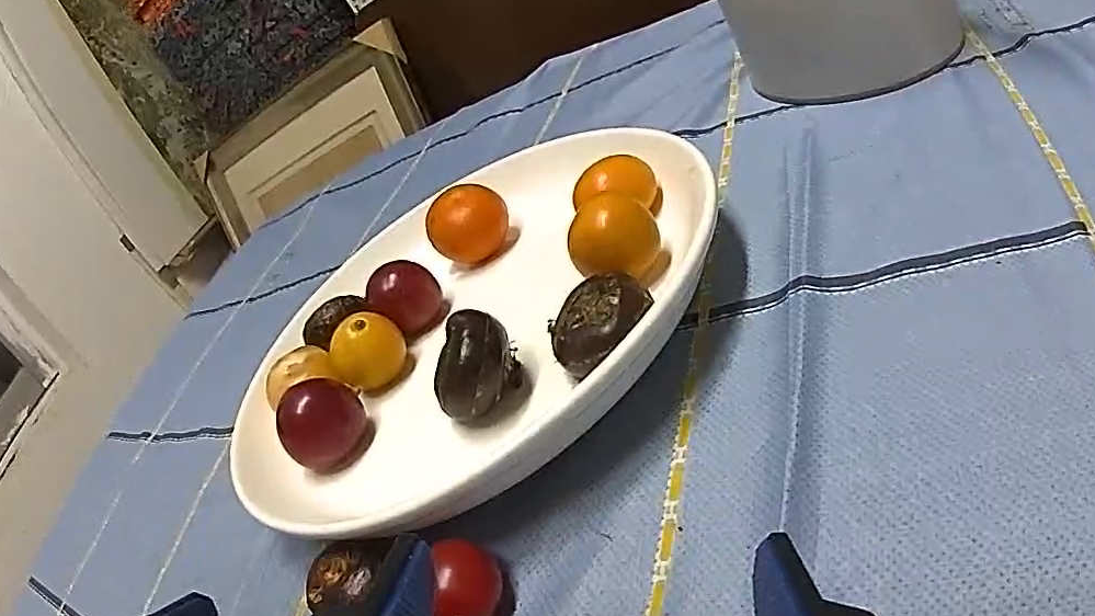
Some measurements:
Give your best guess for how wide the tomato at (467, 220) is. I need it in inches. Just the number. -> 1.7
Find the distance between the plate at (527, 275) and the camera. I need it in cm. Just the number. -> 32.7
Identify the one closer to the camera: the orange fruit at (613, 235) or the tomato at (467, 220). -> orange fruit
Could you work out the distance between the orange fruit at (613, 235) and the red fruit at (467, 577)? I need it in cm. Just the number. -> 14.3
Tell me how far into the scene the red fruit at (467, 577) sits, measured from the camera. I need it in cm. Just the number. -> 19.4
